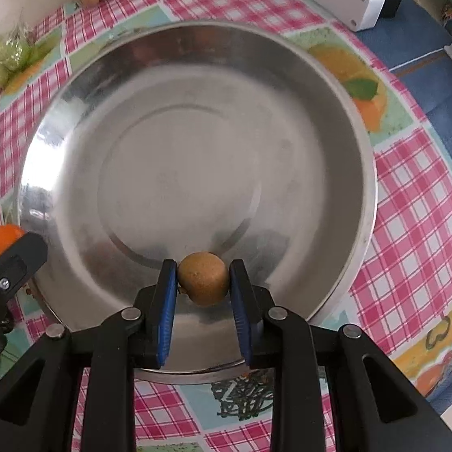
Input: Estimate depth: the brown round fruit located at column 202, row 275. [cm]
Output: around 10.8 cm
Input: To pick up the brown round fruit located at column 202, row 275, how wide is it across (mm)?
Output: around 22 mm
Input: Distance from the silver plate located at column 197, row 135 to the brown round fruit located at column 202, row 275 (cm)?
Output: around 9.6 cm
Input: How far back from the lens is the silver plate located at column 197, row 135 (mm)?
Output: around 164 mm
